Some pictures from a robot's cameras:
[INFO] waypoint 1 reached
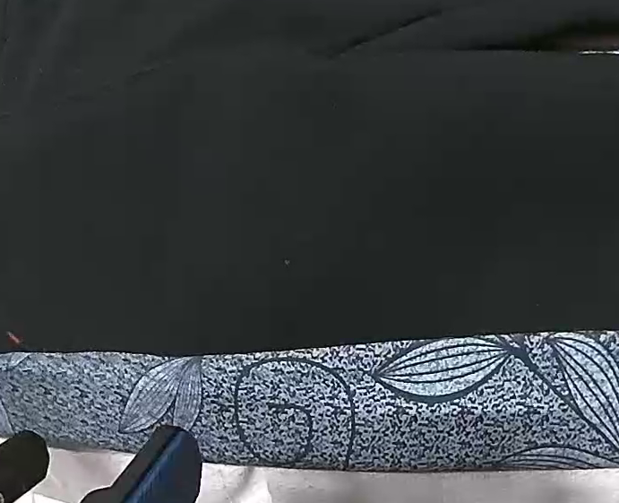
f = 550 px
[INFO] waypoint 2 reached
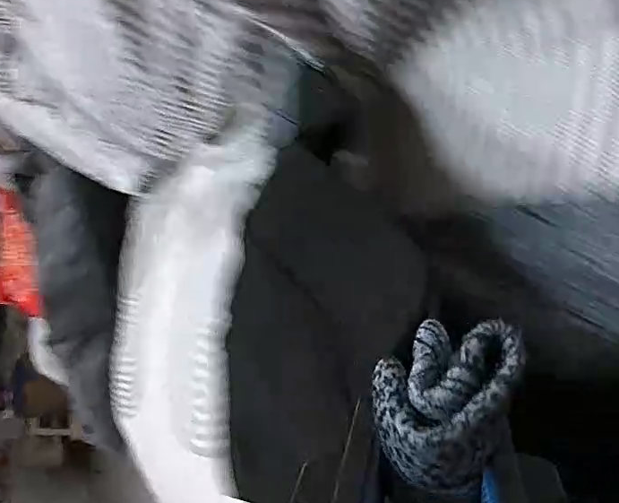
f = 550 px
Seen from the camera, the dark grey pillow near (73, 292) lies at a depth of 36 inches.
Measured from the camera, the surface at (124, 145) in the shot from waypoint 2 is 26 inches away.
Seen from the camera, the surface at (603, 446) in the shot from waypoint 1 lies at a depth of 7 inches.
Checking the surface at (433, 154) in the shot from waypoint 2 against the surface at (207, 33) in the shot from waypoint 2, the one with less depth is the surface at (433, 154) in the shot from waypoint 2.
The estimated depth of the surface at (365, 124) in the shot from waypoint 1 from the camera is 9 inches.
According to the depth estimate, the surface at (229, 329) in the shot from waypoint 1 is 9 inches from the camera.
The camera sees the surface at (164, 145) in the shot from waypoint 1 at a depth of 10 inches.
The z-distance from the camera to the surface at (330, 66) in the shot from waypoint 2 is 14 inches.
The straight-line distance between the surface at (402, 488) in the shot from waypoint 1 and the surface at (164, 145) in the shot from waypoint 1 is 7 inches.
